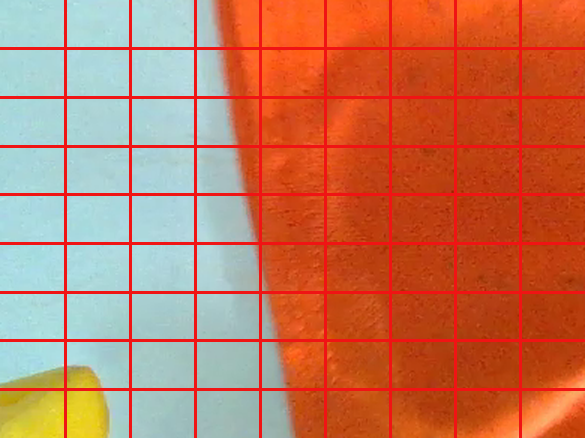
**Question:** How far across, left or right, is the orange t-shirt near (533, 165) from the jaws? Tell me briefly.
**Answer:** 3.5 cm to the right or so.

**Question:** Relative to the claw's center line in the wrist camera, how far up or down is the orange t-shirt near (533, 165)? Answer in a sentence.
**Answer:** Go 1.7 cm up.

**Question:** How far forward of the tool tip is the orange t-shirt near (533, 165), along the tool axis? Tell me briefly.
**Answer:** Close to 5.2 cm.

